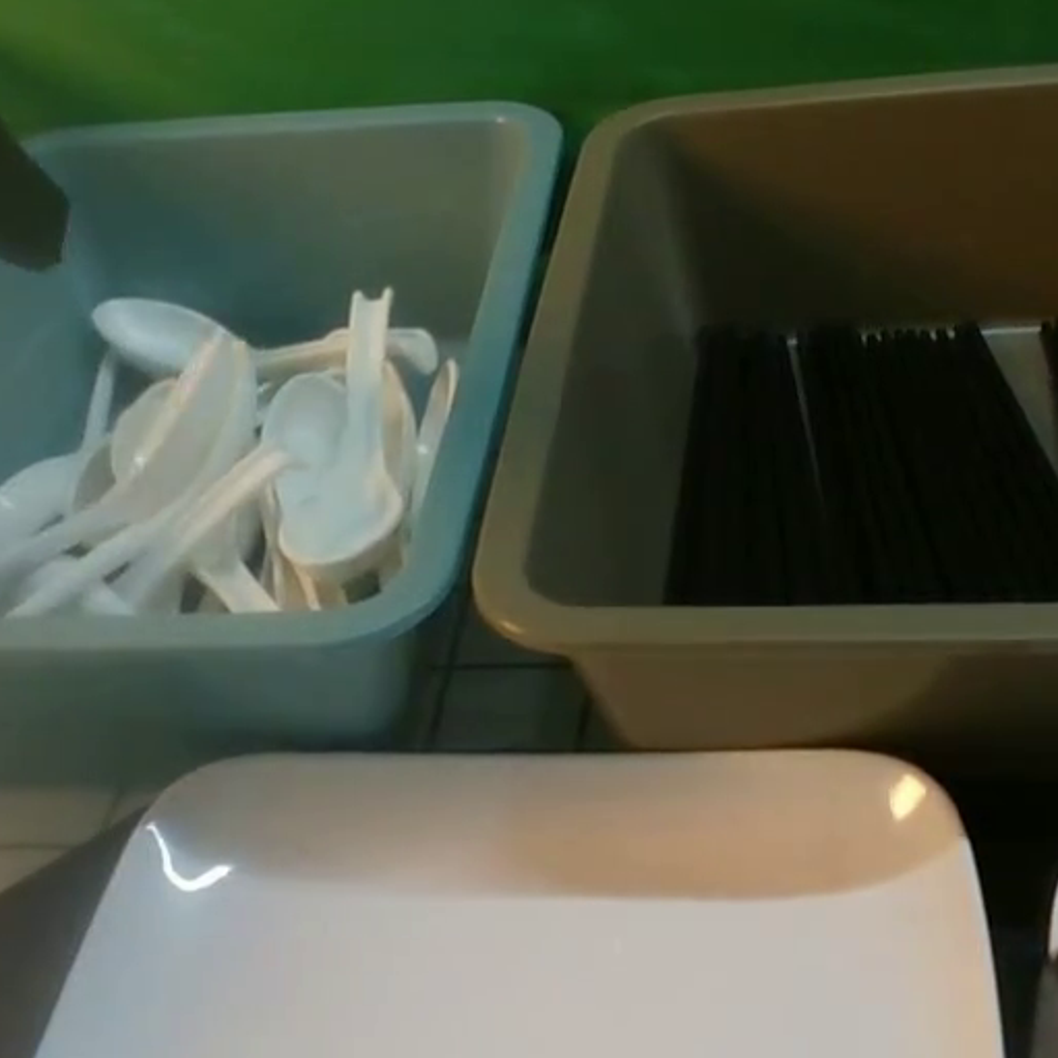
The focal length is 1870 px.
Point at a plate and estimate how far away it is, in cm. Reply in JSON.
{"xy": [529, 1025], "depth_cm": 48.8}
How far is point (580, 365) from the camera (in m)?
0.583
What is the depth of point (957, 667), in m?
0.475
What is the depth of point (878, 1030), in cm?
47.0
